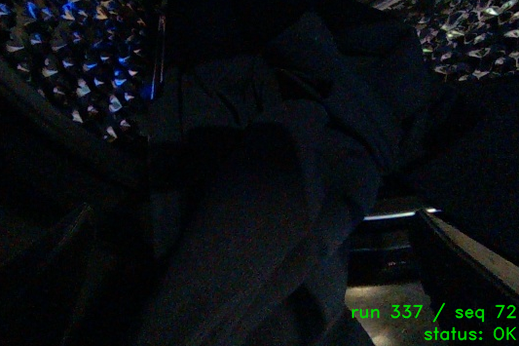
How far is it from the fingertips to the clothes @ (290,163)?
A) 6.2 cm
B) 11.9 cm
A
